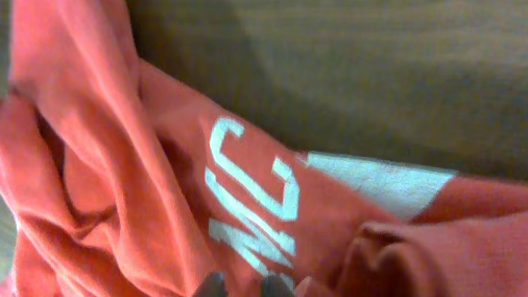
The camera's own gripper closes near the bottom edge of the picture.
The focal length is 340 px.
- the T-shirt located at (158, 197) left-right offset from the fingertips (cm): left: 3.2
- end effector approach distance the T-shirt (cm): 4.0
